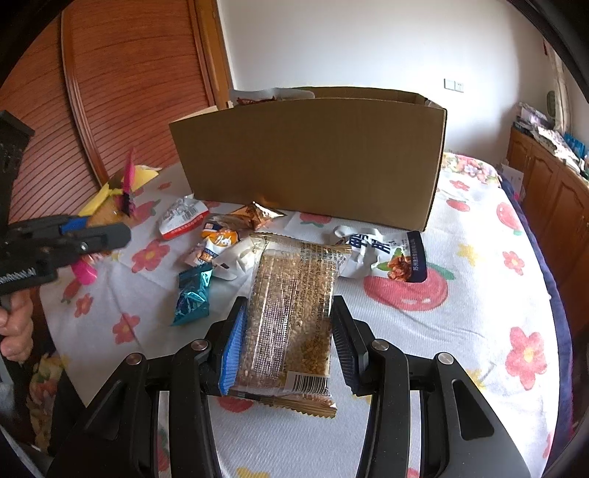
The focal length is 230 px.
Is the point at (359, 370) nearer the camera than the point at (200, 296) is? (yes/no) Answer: Yes.
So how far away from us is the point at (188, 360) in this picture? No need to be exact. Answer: The point at (188, 360) has a depth from the camera of 66mm.
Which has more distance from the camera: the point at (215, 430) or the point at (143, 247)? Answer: Depth comparison of the point at (143, 247) and the point at (215, 430): the farther is the point at (143, 247).
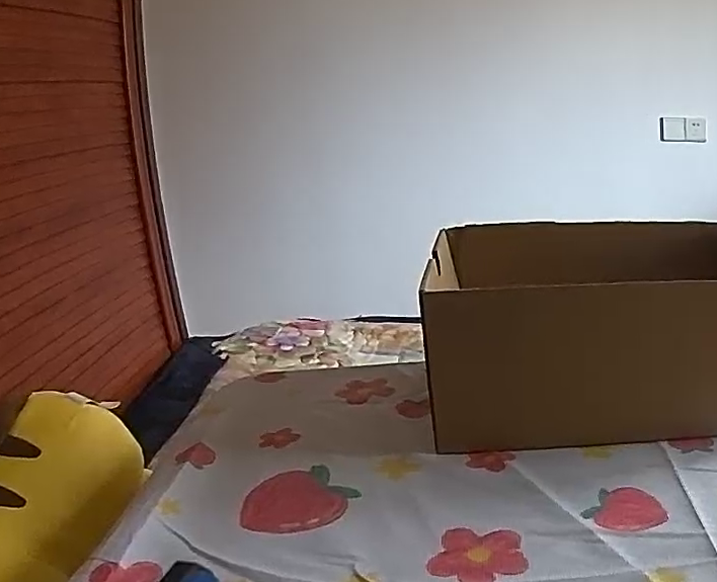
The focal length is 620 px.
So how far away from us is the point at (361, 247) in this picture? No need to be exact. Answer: The point at (361, 247) has a depth from the camera of 2247mm.
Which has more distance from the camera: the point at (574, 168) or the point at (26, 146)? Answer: Depth comparison of the point at (26, 146) and the point at (574, 168): the farther is the point at (574, 168).
